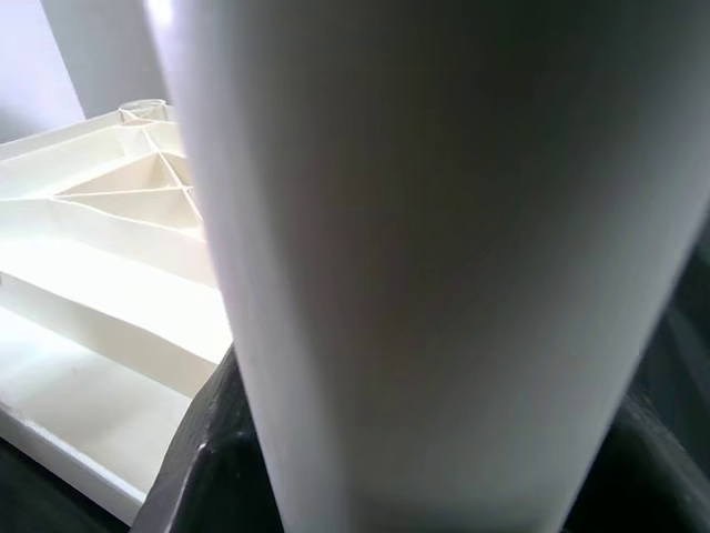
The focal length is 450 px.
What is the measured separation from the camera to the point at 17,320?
0.226 m

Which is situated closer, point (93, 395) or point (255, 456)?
point (255, 456)

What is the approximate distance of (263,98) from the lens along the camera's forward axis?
0.147 ft

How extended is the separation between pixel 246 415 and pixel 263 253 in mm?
24

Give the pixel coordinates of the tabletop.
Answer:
(100, 254)

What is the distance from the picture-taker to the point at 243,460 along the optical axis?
0.197 feet

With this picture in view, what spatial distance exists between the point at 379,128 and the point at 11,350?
236mm

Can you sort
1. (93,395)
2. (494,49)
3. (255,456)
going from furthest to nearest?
1. (93,395)
2. (255,456)
3. (494,49)

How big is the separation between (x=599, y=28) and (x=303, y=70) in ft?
0.087

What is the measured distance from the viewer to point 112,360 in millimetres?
207

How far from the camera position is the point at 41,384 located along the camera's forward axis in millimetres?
188

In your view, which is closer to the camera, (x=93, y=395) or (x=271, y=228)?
(x=271, y=228)

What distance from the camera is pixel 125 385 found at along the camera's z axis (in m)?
0.192

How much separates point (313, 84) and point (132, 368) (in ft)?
0.649

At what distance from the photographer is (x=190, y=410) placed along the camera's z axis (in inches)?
2.59

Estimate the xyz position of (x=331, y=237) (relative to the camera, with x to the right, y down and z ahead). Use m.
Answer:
(-0.003, -0.003, 0.048)

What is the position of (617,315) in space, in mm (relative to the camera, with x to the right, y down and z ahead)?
(32, 7, 54)

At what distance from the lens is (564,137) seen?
43 millimetres
